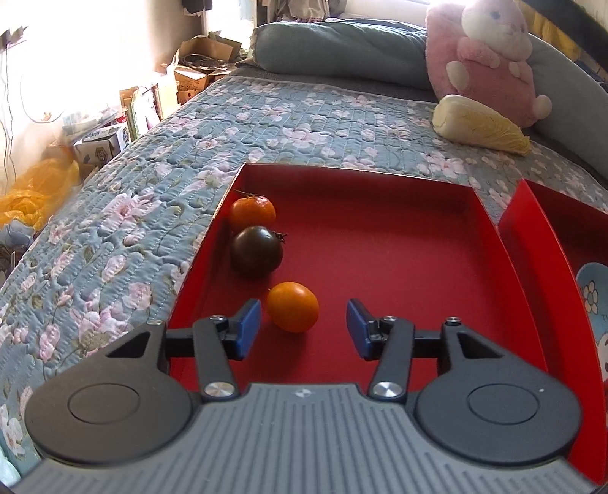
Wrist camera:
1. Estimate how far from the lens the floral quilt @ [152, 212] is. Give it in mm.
257 mm
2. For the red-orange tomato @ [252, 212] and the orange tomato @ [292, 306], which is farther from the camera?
the red-orange tomato
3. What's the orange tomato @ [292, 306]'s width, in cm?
3.3 cm
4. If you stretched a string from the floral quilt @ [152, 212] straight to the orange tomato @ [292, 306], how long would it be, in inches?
7.5 in
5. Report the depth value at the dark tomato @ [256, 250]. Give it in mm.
193 mm
